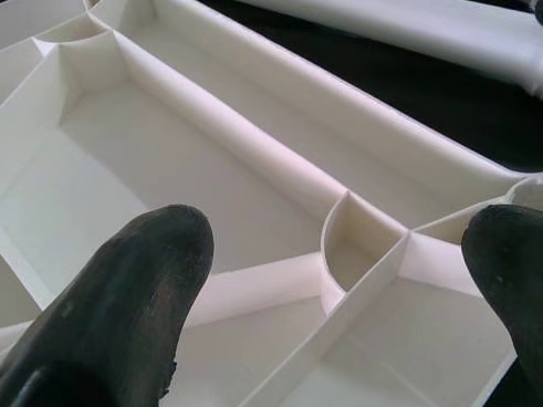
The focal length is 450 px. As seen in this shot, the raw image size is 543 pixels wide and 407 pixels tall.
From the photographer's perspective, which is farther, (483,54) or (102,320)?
(483,54)

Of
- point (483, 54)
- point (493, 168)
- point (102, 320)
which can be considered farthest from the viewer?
point (483, 54)

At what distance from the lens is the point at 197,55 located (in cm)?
29.5

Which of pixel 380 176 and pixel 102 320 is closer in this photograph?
pixel 102 320

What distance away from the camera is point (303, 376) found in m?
0.164

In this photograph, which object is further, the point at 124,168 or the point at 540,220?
the point at 124,168

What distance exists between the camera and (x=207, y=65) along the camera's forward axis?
288 millimetres

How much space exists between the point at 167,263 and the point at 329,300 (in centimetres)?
10.5

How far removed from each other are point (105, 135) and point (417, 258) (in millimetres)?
183

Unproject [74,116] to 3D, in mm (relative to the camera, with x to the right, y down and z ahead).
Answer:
(-114, -51, 271)

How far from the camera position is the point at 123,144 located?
25.1cm

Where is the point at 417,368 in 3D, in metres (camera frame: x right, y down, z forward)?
(0.054, 0.061, 0.163)

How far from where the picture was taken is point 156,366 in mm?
76

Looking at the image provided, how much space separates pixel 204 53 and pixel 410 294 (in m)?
0.204

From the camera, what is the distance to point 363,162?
0.219 metres

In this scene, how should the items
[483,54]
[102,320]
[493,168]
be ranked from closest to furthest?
1. [102,320]
2. [493,168]
3. [483,54]

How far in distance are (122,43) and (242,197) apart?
0.120 m

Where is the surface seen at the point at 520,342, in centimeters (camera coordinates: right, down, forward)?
(4.6, 2.6, 7.9)

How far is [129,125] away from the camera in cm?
26.0

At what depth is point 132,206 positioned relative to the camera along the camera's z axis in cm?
22.3

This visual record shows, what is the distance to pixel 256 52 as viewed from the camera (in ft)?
0.816

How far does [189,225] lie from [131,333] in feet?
0.096

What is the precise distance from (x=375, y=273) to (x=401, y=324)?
1.12 inches
